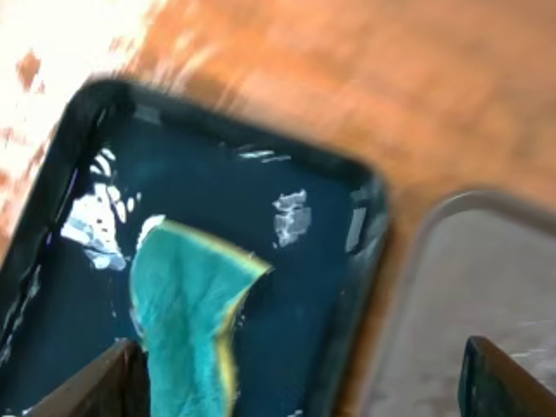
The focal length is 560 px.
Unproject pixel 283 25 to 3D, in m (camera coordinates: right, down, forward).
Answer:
(0.003, -0.119, 0.358)

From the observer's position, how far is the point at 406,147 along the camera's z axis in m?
0.36

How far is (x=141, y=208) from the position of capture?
340 millimetres

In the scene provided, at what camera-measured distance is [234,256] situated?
12.44 inches

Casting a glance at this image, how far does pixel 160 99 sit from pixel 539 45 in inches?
10.01

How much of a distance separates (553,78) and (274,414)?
281mm

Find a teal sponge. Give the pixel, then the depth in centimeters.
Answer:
[187, 334], 31.3 centimeters

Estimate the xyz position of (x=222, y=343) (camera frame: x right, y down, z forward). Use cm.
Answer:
(-3.0, 7.3, 31.5)

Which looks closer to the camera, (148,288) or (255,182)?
(148,288)

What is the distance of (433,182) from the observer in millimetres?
355

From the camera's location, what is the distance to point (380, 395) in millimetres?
339

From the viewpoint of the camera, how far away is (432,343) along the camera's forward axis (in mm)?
344

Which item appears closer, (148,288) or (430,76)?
(148,288)

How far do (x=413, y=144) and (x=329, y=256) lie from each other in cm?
9.0

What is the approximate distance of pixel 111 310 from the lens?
1.095ft

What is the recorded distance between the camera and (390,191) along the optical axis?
0.35 m

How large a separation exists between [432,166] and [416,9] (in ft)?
0.35
